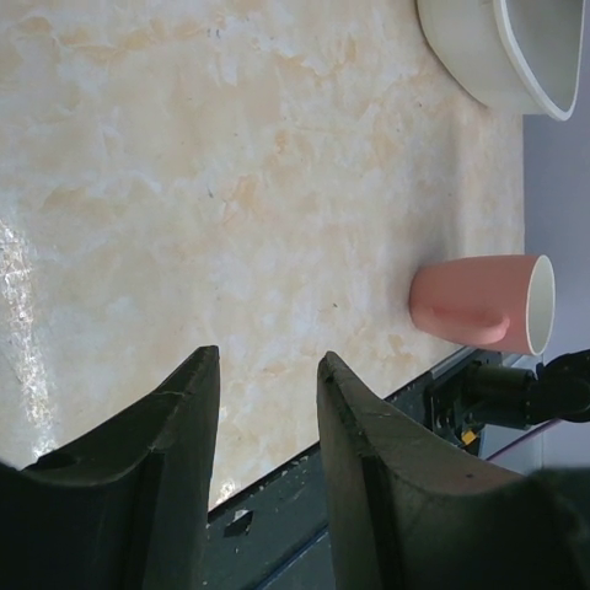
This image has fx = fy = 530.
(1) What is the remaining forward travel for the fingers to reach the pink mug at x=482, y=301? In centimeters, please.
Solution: 18.3 cm
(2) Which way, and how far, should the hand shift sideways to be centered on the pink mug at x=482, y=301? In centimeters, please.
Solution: 17.1 cm to the right
